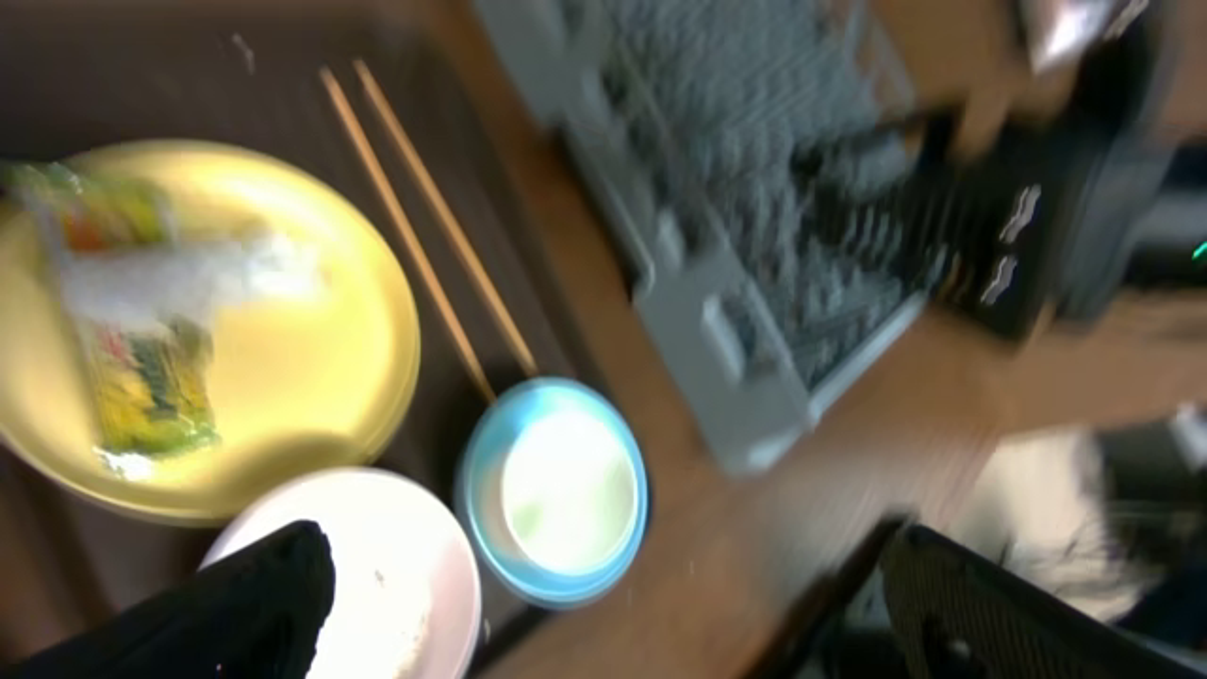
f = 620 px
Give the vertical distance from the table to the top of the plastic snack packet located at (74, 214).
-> 25 mm
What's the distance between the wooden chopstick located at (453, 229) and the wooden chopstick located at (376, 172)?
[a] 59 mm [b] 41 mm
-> [a] 59 mm
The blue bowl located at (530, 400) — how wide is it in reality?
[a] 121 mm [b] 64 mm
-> [a] 121 mm
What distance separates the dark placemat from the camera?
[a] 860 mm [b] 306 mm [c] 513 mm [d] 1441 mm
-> [b] 306 mm
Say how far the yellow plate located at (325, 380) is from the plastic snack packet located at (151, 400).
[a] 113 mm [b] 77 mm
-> [b] 77 mm
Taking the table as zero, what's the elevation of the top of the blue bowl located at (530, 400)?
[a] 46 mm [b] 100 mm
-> [a] 46 mm
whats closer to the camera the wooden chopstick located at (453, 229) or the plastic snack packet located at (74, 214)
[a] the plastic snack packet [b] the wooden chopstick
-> [a] the plastic snack packet
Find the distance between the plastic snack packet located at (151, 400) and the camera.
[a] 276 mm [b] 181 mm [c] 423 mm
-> [a] 276 mm
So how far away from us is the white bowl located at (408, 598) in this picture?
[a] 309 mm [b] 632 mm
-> [a] 309 mm
